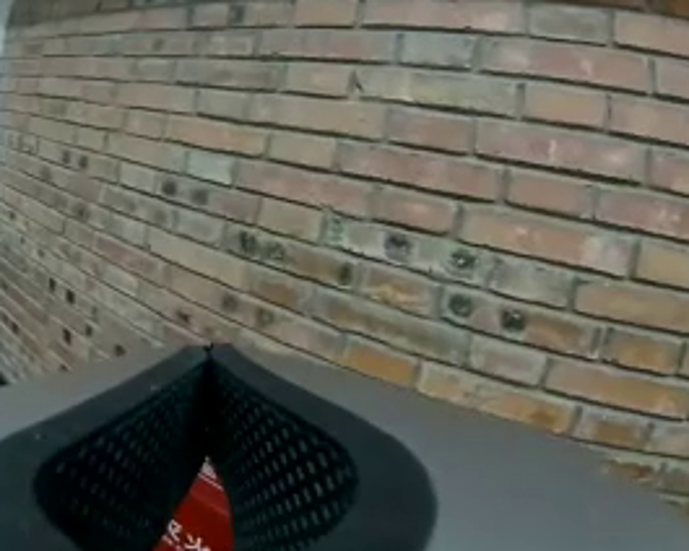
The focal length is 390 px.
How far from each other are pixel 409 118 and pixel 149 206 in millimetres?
531

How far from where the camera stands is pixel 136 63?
2.158ft

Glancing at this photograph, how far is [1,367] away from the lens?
3.507 ft

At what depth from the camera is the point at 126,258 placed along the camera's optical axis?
0.77 m

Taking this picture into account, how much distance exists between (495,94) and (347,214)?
27.4 centimetres

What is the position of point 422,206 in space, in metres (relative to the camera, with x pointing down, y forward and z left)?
(-0.095, 0.576, -0.114)

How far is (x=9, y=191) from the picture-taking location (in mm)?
878

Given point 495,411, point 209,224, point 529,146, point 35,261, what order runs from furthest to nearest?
point 35,261, point 209,224, point 495,411, point 529,146

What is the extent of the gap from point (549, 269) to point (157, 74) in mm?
768

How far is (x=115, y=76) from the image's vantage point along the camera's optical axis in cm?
68.0

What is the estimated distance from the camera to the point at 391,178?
57.9 cm

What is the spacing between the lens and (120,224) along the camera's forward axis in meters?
0.75

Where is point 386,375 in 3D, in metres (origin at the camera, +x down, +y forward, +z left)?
(0.156, 0.647, -0.067)

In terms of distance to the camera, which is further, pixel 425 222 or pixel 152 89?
pixel 152 89

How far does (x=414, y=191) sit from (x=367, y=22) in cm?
26.9

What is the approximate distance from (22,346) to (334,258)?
3.537 ft

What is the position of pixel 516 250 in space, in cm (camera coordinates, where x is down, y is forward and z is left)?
(-2.7, 55.6, -23.6)

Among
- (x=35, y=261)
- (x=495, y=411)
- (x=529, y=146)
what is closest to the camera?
(x=529, y=146)

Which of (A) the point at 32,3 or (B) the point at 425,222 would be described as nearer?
(B) the point at 425,222

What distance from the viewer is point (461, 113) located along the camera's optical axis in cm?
53.1

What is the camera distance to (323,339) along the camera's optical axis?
2.186 ft

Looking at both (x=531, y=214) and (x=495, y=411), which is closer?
(x=531, y=214)

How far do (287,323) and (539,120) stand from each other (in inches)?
19.29
